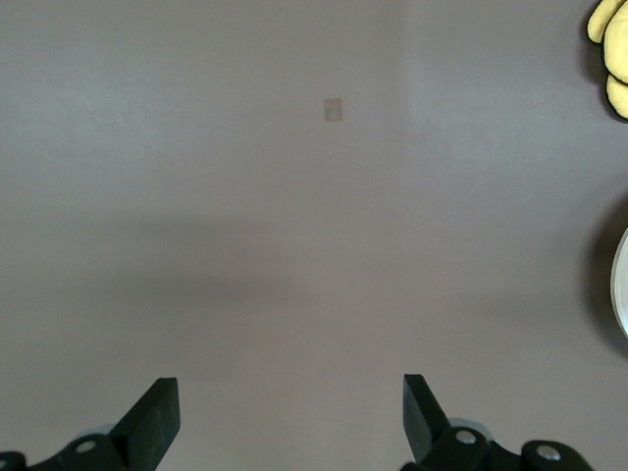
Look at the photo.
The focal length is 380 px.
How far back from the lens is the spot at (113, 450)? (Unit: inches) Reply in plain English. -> Seen from the camera, the spot at (113, 450) lies at a depth of 4.0 in.
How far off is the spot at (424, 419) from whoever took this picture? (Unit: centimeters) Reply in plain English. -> In camera coordinates, the spot at (424, 419) has a depth of 11.7 cm.
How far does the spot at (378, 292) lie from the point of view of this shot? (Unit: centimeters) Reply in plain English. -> The spot at (378, 292) appears at a camera distance of 55.0 cm.
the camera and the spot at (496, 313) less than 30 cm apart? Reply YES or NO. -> NO
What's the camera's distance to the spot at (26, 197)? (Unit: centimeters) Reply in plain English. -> The distance from the camera to the spot at (26, 197) is 55.1 cm.
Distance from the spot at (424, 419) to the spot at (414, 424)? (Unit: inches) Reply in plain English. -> Straight-line distance, the spot at (414, 424) to the spot at (424, 419): 0.7 in.
